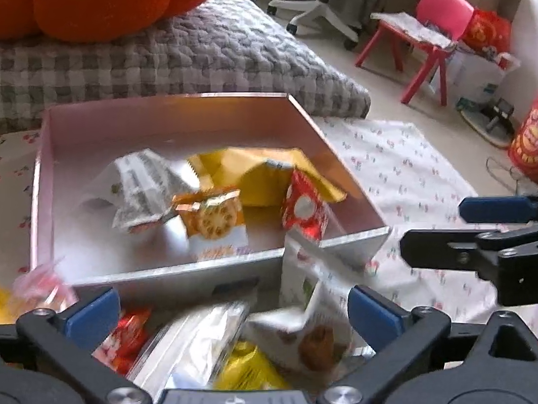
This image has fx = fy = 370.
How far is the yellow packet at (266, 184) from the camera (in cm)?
30.6
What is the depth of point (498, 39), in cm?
119.1
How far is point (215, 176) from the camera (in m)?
0.289
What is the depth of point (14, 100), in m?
0.322
